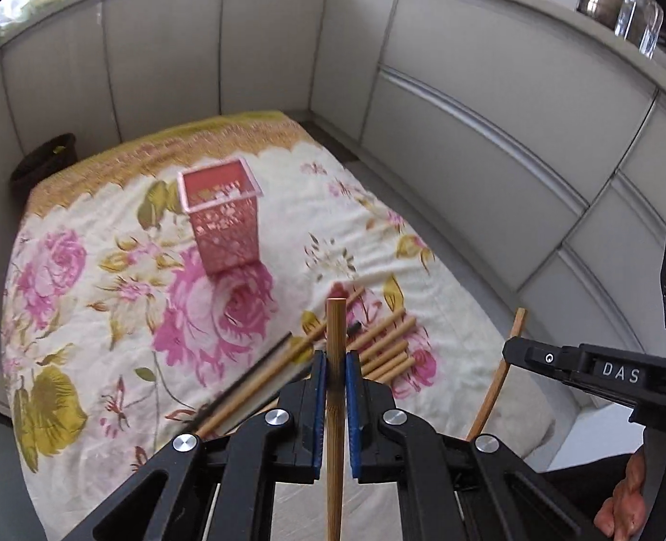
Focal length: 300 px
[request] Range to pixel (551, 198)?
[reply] 51 centimetres
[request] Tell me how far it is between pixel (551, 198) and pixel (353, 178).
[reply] 45 centimetres
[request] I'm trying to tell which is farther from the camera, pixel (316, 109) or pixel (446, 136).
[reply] pixel (316, 109)
